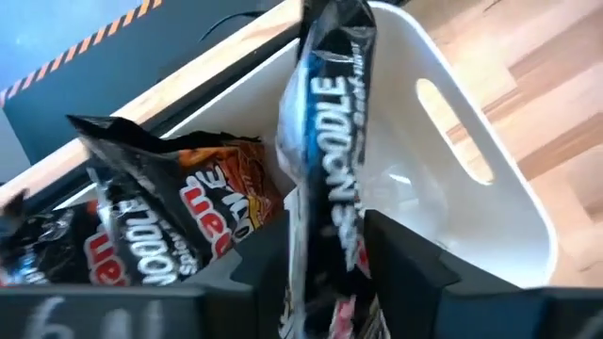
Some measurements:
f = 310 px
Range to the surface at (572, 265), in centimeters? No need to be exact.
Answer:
19 cm.
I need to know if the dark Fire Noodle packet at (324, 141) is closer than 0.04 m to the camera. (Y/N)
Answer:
N.
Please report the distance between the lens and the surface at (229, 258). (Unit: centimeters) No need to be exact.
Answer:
7 cm.
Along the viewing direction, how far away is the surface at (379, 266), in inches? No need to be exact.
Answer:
4 in.
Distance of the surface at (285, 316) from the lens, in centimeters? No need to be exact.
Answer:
9 cm.
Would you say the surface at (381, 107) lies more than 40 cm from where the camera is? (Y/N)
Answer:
N.
